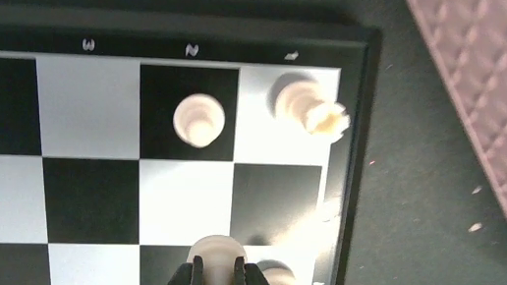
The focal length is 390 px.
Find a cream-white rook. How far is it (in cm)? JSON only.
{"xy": [199, 114], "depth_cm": 11.8}
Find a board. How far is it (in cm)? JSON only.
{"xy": [57, 199], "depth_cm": 12.9}
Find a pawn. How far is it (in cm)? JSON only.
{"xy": [219, 250], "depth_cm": 9.3}
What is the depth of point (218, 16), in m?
0.132
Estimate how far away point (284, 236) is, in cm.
14.0
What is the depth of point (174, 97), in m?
0.123
